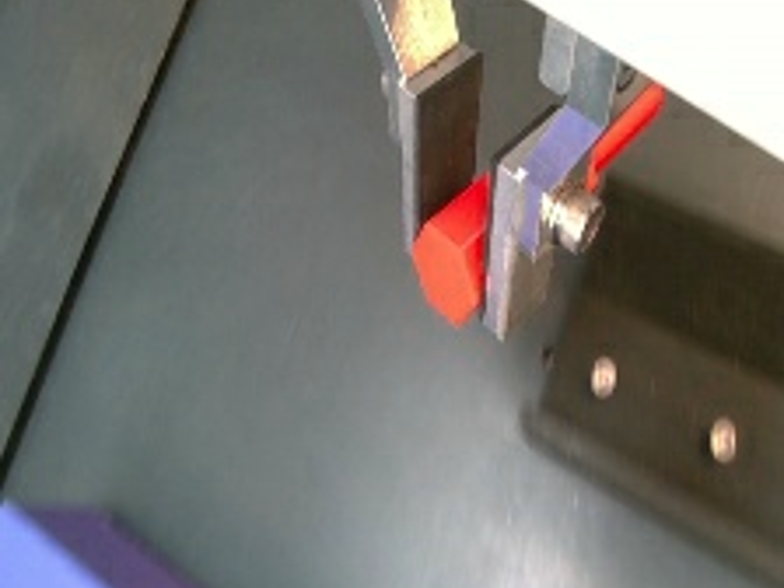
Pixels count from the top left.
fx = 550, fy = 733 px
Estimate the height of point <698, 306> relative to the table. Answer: Approximately 1.8 cm
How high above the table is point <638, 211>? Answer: Approximately 3.5 cm
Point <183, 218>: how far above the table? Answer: Approximately 0.0 cm
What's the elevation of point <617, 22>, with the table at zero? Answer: Approximately 18.3 cm
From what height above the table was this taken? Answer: Approximately 25.2 cm
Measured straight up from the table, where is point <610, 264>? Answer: Approximately 1.8 cm
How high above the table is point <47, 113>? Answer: Approximately 3.7 cm
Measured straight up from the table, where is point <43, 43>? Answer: Approximately 4.7 cm
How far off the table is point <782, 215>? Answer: Approximately 0.0 cm
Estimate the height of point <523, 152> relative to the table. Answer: Approximately 14.3 cm
